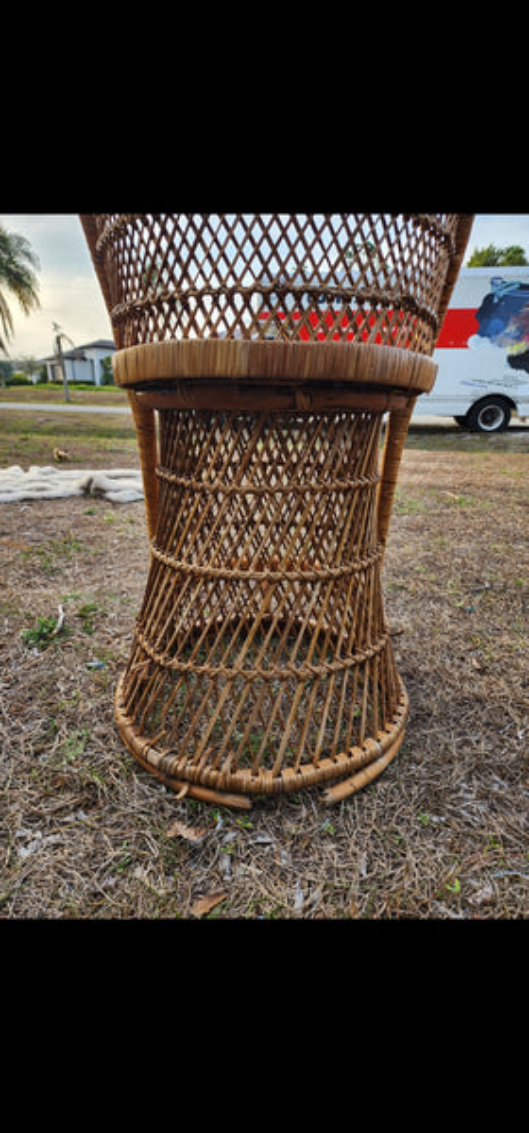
Input: Estimate how far the curved base ring near <267, 782> lies from the woven rim trim near <274, 361> in the physical scene.
Output: Roughly 54.8cm
Input: How far away does the woven rim trim near <274, 361> sit from the point where this was shot?
Output: Roughly 69.1cm
Input: What's the span of the woven rim trim near <274, 361> along its longest direction?
Output: Roughly 37.5cm
